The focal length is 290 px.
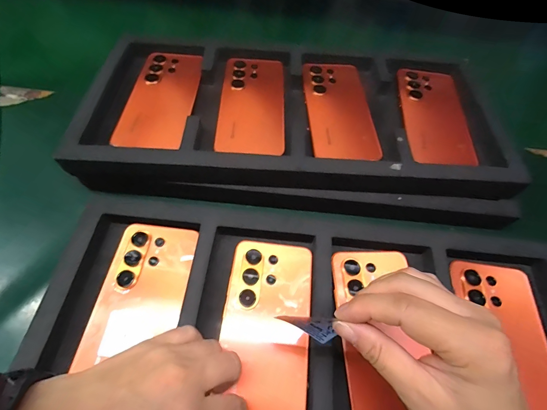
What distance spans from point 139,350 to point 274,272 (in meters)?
0.130

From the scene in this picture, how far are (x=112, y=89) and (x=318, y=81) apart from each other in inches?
10.09

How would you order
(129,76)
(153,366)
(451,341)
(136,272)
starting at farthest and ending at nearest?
(129,76) → (136,272) → (153,366) → (451,341)

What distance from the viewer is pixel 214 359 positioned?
20.1 cm

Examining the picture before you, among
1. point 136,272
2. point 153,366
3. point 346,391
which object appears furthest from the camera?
point 136,272

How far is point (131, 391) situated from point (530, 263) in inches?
14.90

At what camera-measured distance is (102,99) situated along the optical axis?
334mm

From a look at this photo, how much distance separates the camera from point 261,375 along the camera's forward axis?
245 mm

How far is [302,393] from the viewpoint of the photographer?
0.238 meters

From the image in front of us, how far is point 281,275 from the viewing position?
0.283 m

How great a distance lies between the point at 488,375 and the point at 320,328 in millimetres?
88

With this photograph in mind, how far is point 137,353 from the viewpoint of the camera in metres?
0.193

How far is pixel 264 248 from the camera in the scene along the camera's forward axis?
0.296 meters

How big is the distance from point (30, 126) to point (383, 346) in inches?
19.50

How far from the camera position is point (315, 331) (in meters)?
0.189

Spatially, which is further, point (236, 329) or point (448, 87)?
point (448, 87)

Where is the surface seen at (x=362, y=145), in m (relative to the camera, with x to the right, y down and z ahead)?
(0.101, -0.067, 0.330)

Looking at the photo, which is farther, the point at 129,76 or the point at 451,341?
the point at 129,76

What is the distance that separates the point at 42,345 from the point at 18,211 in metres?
0.173

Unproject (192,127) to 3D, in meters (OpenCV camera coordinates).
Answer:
(-0.087, -0.084, 0.313)

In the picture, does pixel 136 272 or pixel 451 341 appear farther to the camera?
pixel 136 272

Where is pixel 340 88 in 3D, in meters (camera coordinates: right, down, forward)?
(0.087, -0.152, 0.378)

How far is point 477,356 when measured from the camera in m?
0.132
